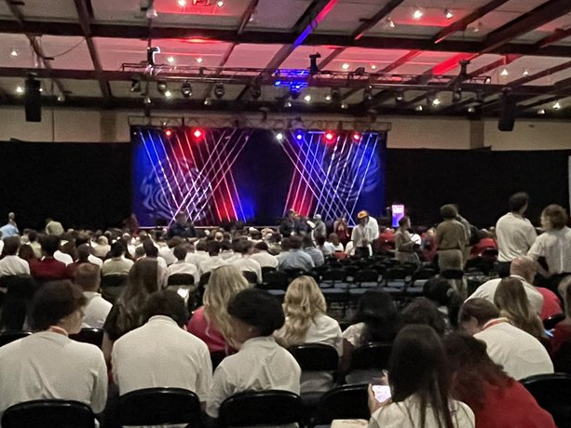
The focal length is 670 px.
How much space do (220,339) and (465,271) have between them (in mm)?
6365

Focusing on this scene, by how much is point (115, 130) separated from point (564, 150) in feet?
46.0

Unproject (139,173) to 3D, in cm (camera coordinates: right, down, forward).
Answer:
(-417, -115, 1886)

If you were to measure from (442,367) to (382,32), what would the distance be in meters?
10.7

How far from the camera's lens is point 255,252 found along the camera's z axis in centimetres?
1002

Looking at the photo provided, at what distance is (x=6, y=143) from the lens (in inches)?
732

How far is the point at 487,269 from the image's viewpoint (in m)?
10.4

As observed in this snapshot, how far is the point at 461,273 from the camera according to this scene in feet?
30.8

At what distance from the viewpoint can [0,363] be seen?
2.93m

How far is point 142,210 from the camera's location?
19.0m

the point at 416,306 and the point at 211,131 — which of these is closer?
the point at 416,306

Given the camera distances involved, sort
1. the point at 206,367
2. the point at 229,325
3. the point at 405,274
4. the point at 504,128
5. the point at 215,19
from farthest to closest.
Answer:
the point at 504,128, the point at 215,19, the point at 405,274, the point at 229,325, the point at 206,367

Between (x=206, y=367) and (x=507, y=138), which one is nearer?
(x=206, y=367)

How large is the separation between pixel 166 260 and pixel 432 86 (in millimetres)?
9177

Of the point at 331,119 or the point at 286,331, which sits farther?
the point at 331,119

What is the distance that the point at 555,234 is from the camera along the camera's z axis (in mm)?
7289

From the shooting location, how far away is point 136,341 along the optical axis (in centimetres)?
328

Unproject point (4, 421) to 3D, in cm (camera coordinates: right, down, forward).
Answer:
(-116, 86, 270)

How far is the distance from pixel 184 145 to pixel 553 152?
11427 mm

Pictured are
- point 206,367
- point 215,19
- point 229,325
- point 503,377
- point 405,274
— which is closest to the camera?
point 503,377

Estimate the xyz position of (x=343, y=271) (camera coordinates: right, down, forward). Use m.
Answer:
(0.85, 0.85, 9.91)

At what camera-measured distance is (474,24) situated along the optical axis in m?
11.8

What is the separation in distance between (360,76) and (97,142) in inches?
319
